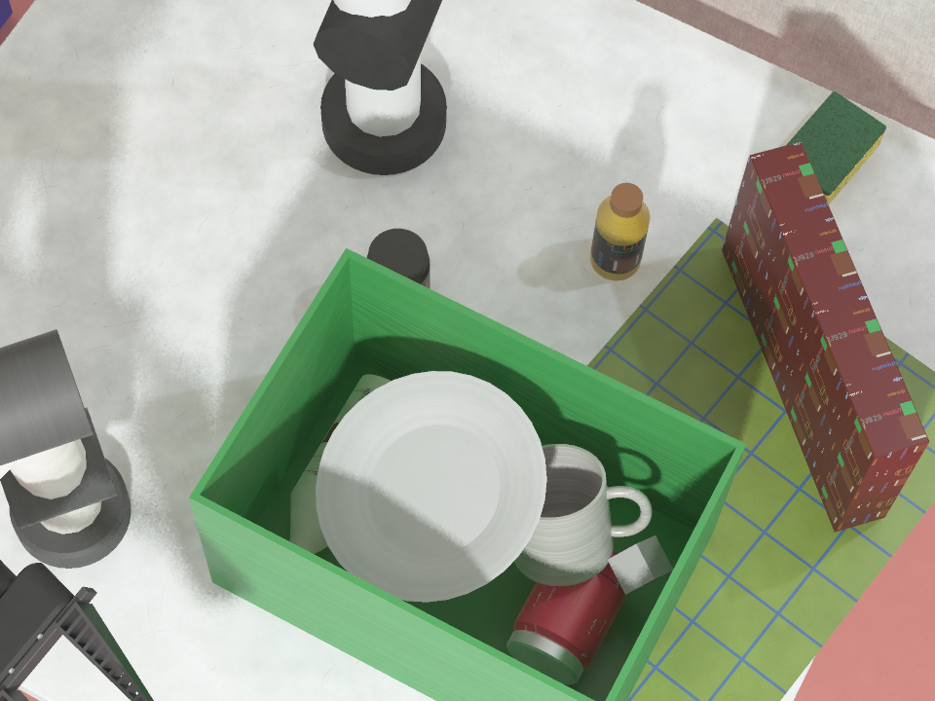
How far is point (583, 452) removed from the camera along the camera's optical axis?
72.19 inches

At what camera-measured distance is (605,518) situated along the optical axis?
1817 mm

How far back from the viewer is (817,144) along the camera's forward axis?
6.863ft

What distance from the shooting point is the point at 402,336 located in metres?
1.912

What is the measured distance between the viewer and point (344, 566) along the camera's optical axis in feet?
5.902

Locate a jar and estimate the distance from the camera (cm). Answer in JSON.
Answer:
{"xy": [566, 625], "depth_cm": 183.8}

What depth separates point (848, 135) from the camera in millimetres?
2097

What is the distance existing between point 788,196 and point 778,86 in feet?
0.990

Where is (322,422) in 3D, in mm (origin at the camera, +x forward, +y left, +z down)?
(1993, 136, 67)

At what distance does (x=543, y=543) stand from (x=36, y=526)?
18.32 inches

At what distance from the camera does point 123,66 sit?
7.065 ft

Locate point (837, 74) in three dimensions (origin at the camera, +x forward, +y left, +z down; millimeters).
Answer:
(2232, -388, -290)

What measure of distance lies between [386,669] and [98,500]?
293 millimetres

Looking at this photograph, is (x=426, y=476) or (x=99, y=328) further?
(x=99, y=328)

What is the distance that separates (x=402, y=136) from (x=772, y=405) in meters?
0.445

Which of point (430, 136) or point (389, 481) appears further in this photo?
point (430, 136)

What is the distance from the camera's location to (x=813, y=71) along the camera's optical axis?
2.249m

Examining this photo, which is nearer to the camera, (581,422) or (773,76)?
(581,422)

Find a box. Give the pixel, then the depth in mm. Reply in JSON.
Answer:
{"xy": [821, 339], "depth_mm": 1846}
